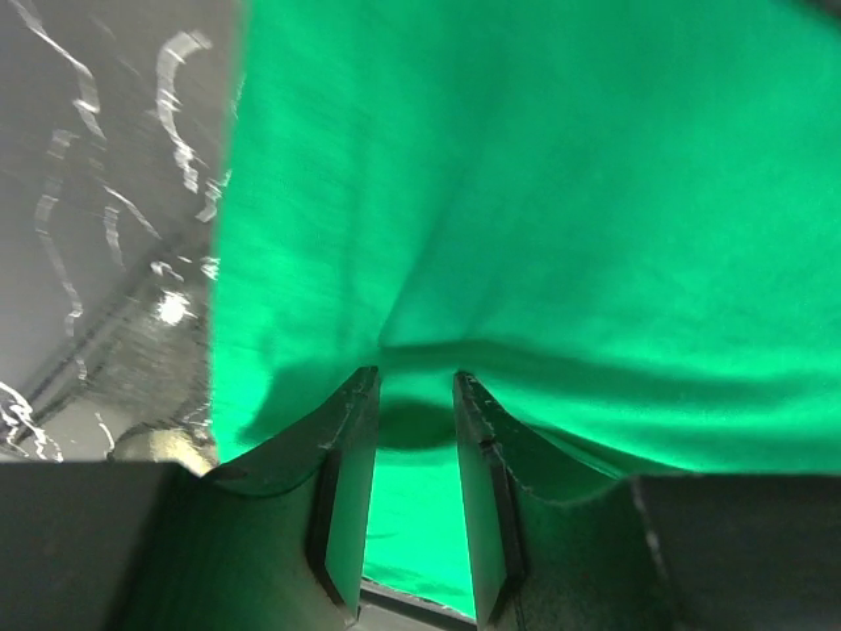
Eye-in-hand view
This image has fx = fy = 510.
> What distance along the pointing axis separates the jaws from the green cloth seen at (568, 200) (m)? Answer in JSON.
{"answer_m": 0.007}
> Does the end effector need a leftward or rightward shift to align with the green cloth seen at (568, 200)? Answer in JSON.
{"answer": "right"}
